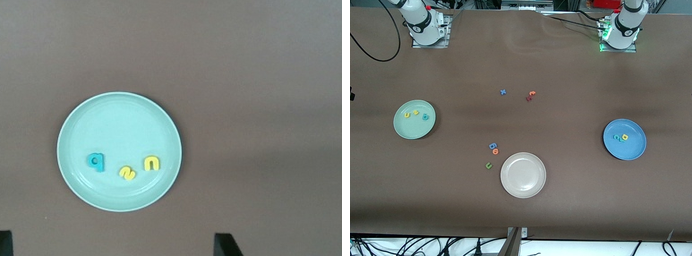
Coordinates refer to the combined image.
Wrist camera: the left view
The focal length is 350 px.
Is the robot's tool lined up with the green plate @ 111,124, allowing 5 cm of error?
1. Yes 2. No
1. Yes
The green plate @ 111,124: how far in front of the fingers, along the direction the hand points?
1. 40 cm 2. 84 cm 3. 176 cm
1. 40 cm
